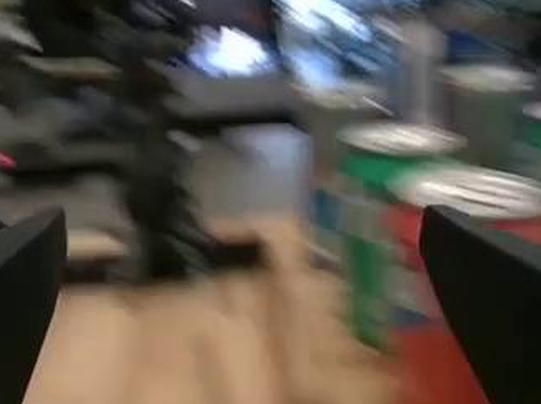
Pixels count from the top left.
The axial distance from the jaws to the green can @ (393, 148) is 17.9 cm.
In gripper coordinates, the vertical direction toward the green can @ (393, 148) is down.
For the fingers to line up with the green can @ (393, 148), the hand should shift 9.5 cm to the right.
